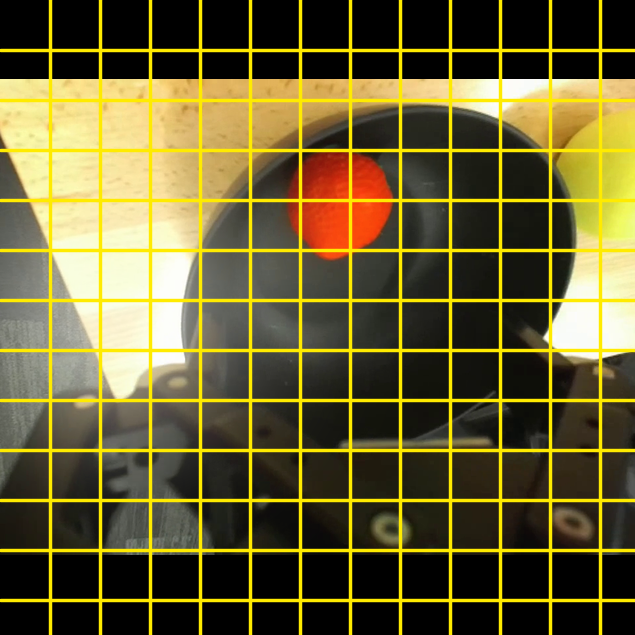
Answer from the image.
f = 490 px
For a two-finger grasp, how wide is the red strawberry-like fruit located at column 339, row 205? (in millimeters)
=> 43
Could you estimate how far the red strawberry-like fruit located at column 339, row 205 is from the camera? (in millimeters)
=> 195
